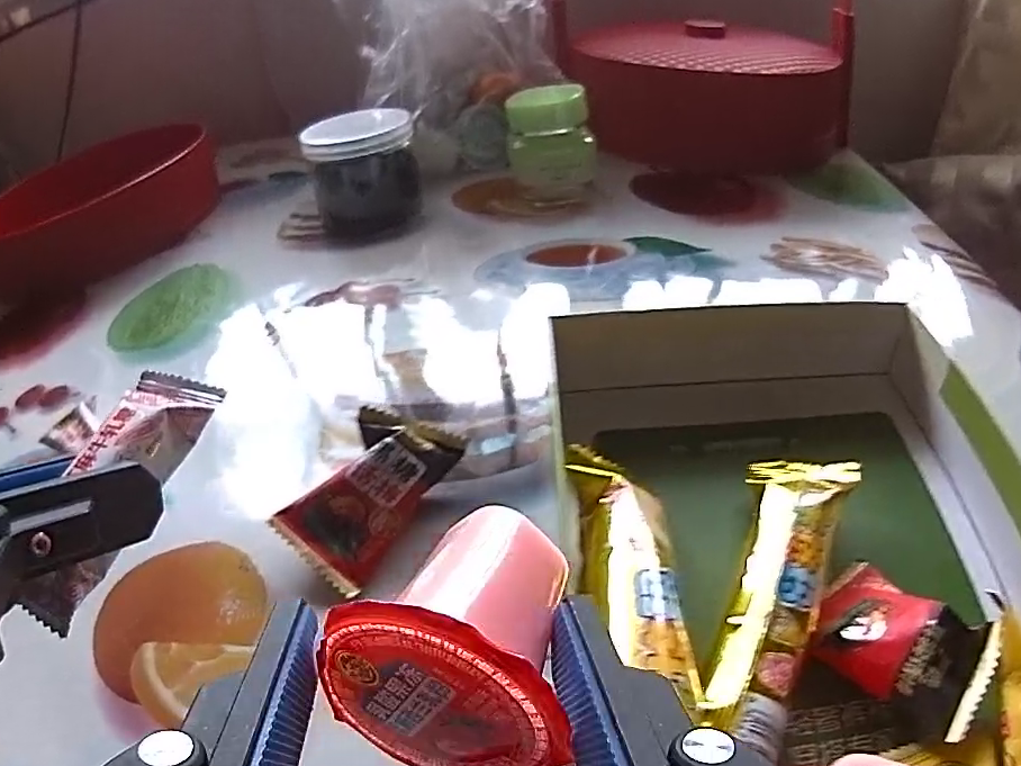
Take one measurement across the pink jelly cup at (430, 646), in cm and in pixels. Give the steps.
Physical span ~ 3.8 cm
Endpoints: (319, 649), (547, 643)
Span in pixels = sqrt((547 - 319)**2 + (649 - 643)**2) = 228 px
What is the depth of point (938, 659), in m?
0.13
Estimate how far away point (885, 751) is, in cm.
13.6
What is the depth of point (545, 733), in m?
0.10
